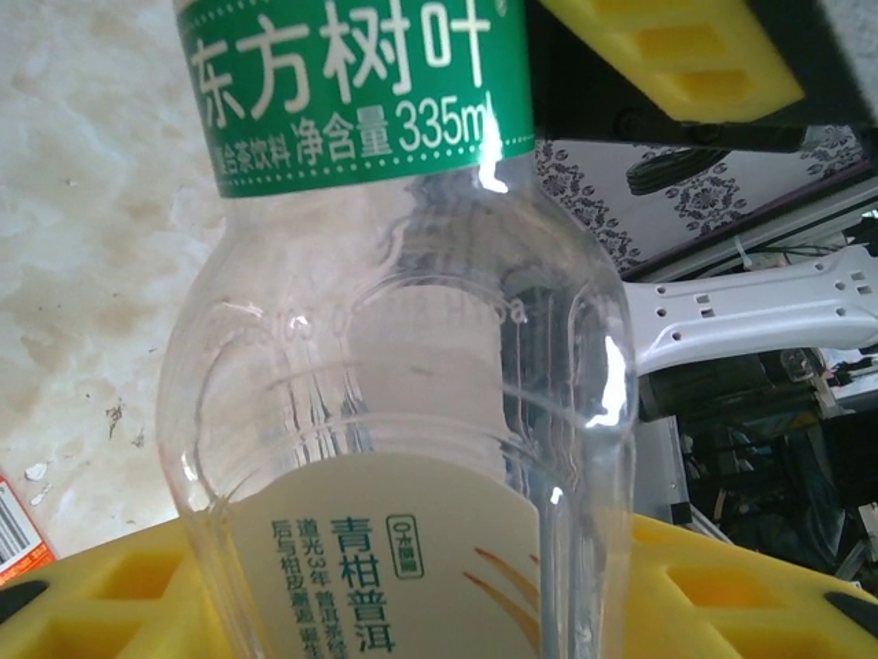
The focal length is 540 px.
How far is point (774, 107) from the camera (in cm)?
6.3
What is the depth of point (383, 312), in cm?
6.8
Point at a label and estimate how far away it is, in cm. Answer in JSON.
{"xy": [334, 92], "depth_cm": 6.0}
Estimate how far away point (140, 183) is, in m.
0.313
